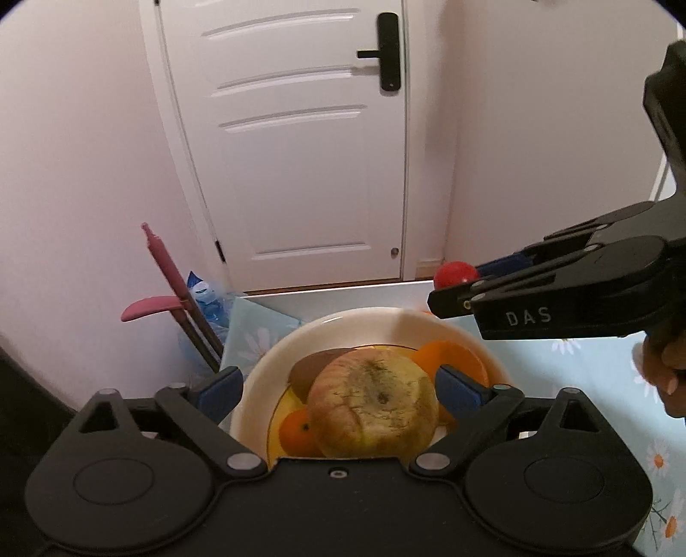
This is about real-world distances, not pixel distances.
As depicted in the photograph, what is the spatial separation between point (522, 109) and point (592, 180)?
0.924 feet

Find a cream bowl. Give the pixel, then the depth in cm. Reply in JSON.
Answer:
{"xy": [275, 364], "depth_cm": 23.6}

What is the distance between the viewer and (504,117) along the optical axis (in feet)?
2.150

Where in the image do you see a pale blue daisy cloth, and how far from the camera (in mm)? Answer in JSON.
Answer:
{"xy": [600, 377], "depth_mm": 224}

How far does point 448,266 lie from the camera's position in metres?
0.196

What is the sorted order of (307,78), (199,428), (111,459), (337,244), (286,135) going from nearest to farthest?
(111,459) < (199,428) < (307,78) < (286,135) < (337,244)

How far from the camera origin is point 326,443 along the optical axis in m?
0.148

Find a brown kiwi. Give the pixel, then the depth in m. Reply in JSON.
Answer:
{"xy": [307, 369], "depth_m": 0.223}

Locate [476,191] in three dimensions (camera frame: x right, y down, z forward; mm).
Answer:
(443, -342, 930)

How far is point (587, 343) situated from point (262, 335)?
319 mm

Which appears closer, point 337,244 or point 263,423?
point 263,423

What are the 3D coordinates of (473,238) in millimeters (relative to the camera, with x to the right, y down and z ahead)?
(462, -203, 1029)

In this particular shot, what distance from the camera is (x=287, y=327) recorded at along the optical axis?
0.281 meters

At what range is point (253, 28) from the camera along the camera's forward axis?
2.257 feet

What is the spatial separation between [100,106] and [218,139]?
460mm

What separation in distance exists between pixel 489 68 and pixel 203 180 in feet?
3.331

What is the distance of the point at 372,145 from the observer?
3.286 ft

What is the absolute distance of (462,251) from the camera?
3.763ft

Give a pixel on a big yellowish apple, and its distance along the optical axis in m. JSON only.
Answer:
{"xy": [373, 405], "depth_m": 0.148}

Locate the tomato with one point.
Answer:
[455, 274]

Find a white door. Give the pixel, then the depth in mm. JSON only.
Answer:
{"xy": [300, 141], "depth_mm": 980}

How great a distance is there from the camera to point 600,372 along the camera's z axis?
22.8cm

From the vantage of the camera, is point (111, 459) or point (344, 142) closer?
point (111, 459)
